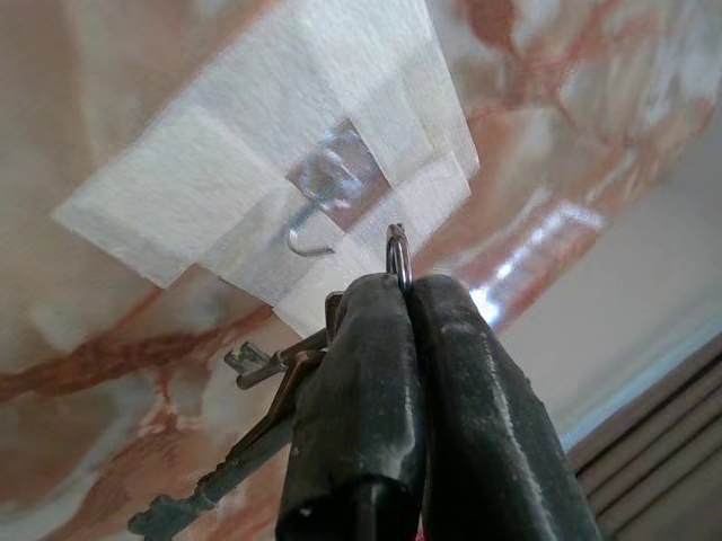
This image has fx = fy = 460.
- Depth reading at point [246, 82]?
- 10.9 cm.
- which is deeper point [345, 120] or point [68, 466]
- Point [68, 466].
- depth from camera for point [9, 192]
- 9.5 cm.
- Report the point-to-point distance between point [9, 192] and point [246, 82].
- 5.6 cm.
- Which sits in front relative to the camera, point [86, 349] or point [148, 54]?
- Point [148, 54].
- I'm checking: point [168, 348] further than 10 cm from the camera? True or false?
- True.
